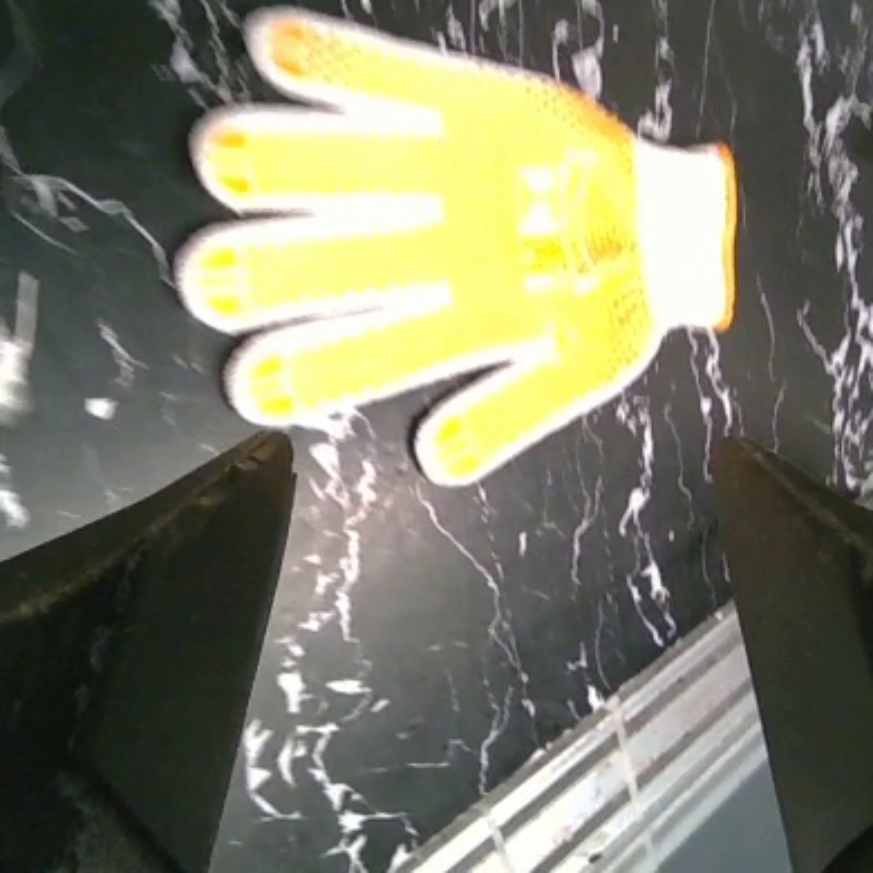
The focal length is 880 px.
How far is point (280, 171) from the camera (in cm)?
25.8
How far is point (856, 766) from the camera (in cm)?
9.0
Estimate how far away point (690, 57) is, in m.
0.371
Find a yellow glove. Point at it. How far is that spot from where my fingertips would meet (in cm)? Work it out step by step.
Where the fingertips would meet: pixel (502, 453), depth ≈ 14.9 cm
Yellow glove: pixel (482, 224), depth ≈ 30.4 cm
Forward = object depth - fingertip depth = 30.4 - 14.9 = 15.5 cm
Right of the fingertips ≈ -0.8 cm
Down from the fingertips ≈ -6.0 cm
Straight-line distance = √(forward² + right² + down²) = √(15.5² + (-0.8)² + (-6.0)²) = 16.6 cm
